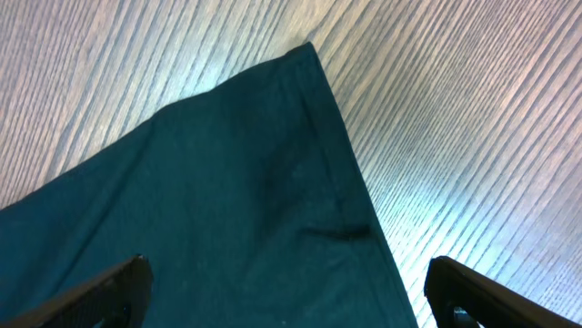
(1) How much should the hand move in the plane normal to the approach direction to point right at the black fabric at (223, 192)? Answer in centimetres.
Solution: Left: 5.1 centimeters, down: 4.5 centimeters.
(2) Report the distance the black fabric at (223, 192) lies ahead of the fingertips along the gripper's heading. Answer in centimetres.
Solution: 12.6 centimeters.
